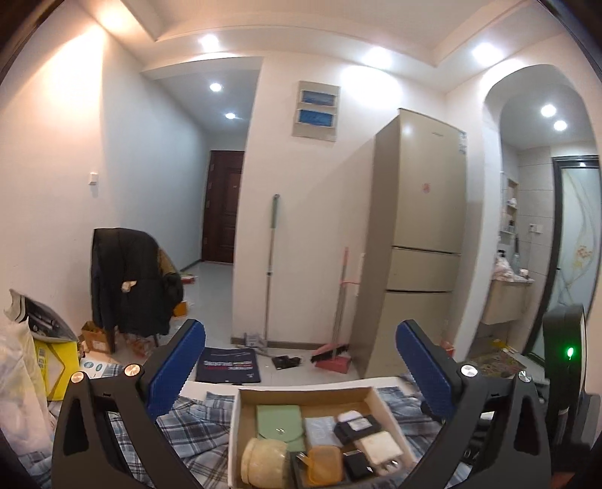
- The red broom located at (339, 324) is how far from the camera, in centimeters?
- 150.0 cm
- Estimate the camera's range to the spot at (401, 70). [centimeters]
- 138.6 cm
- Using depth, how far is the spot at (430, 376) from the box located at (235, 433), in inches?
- 11.8 in
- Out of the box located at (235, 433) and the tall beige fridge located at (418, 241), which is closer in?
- The box
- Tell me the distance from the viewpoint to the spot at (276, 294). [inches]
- 66.5 in
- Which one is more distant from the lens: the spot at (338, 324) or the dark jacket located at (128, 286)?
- The spot at (338, 324)
